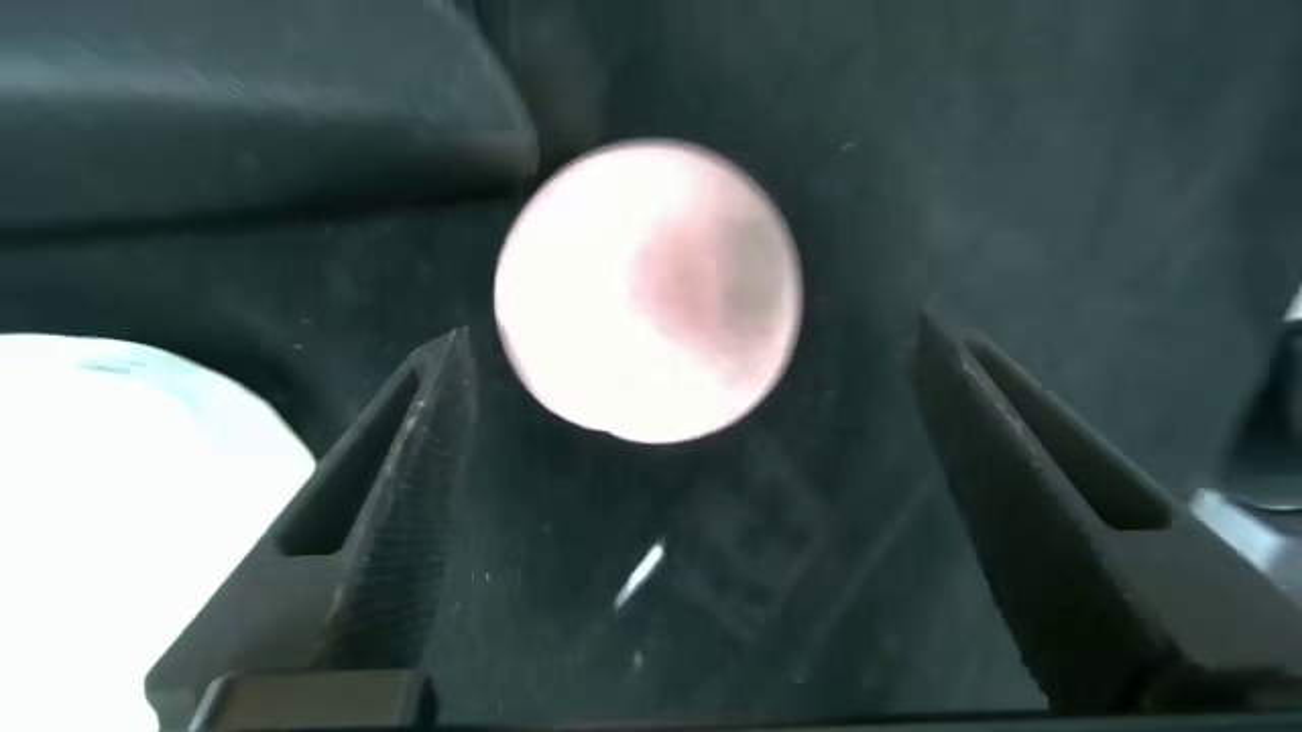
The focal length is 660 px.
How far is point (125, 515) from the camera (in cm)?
10.8
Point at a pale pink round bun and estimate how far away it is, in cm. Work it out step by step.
Position in the image: (647, 265)
Edges: (495, 291), (800, 291)
Size in pixels = 800 - 495 = 305 px
True size ≈ 6.4 cm
Depth = focal length · true size / size in pixels = 660 · 6.4 / 305 = 13.8 cm
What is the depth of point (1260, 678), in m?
0.063
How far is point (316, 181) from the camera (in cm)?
12.2
